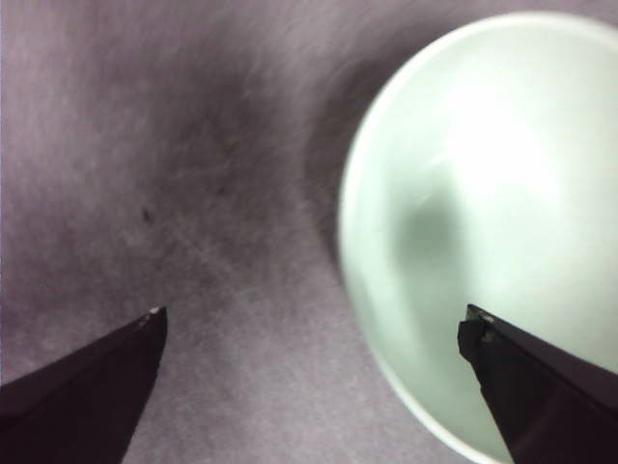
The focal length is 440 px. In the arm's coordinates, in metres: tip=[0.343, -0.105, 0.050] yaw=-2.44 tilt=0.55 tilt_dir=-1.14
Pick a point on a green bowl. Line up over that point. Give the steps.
Green bowl: pixel (479, 192)
Going straight down, the gripper lands at: (300, 318)
Error right in the picture ≈ 0.074 m
Error up in the picture ≈ 0.050 m
Picture right, in the arm's axes = (cos(yaw), sin(yaw)) = (cos(-2.44), sin(-2.44)) = (-0.764, -0.645)
Picture up, in the arm's axes = (-sin(yaw), cos(yaw)) = (0.645, -0.764)
Move = error right * picture right + error up * picture up = 0.074 * (-0.764, -0.645) + 0.050 * (0.645, -0.764) = (-0.024, -0.086) m
Target = tip + move = (0.343, -0.105) + (-0.024, -0.086) = (0.319, -0.191) m
Distance to move = sqrt((-0.024)^2 + (-0.086)^2) = 0.089 m
Lined up before the move (within 0.02 m)? 0.089 >= 0.02, so no
